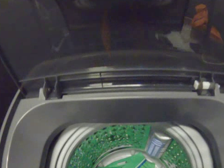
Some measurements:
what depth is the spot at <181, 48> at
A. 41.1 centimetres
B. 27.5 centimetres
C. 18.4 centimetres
C

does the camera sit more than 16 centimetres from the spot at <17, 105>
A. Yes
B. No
A

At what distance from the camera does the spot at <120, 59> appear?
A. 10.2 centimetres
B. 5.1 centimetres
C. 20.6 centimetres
C

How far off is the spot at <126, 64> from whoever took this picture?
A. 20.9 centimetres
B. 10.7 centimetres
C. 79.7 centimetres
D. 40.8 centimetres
A

